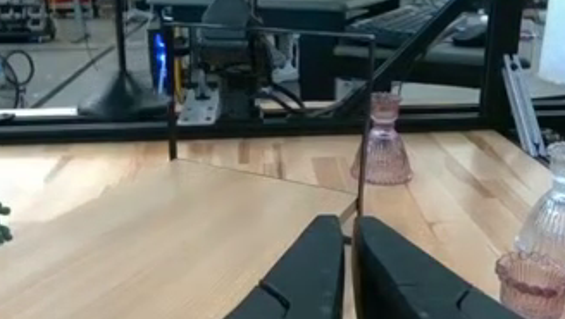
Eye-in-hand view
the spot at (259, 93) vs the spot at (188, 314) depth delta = 39.4 cm.
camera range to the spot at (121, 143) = 68.0 cm.
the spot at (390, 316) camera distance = 7.9 cm.
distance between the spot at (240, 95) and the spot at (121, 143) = 16.0 cm.
